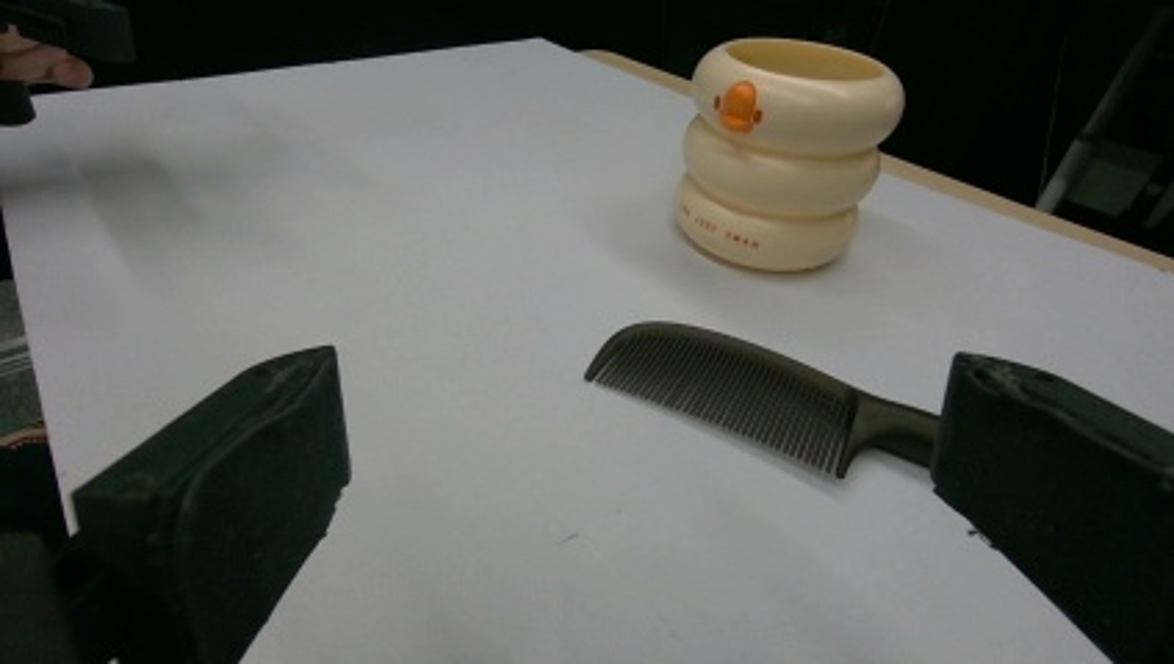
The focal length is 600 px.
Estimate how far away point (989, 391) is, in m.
0.077
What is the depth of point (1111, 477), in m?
0.064
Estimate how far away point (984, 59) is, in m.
1.406
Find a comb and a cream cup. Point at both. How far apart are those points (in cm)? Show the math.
Comb: pixel (679, 366), depth: about 25.1 cm
Cream cup: pixel (801, 98), depth: about 26.5 cm
Difference in the image plane: about 13.1 cm
Depth difference = 26.5 - 25.1 = 1.4 cm
Distance = sqrt(difference in the image plane^2 + depth difference^2) = sqrt(13.1^2 + 1.4^2) = 13.2 cm
